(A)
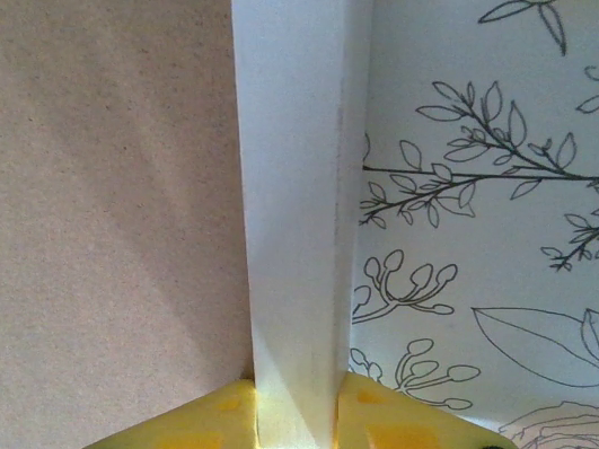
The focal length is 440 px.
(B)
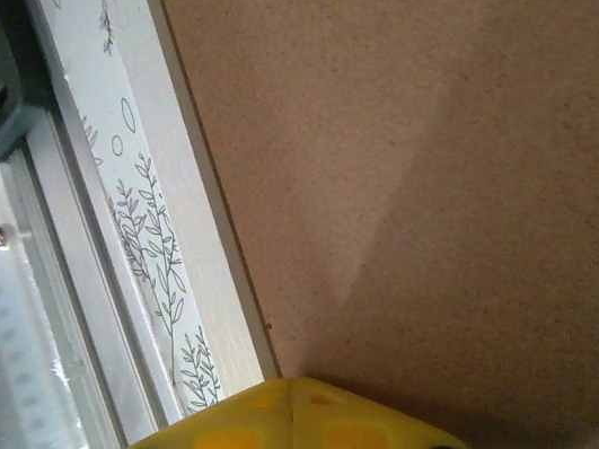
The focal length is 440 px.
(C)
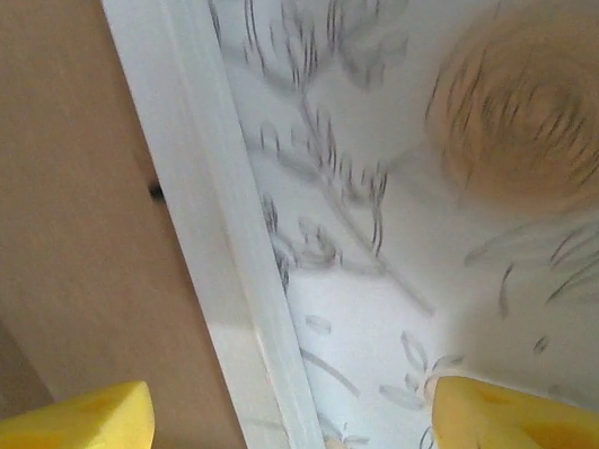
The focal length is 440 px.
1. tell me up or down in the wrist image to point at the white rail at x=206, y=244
up
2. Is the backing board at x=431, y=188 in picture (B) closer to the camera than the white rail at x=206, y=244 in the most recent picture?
yes
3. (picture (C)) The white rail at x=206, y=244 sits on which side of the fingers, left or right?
left
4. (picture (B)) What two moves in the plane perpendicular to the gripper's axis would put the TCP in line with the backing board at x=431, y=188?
2.5 cm to the right; 4.5 cm up
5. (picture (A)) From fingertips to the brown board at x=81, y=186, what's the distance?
6.5 cm
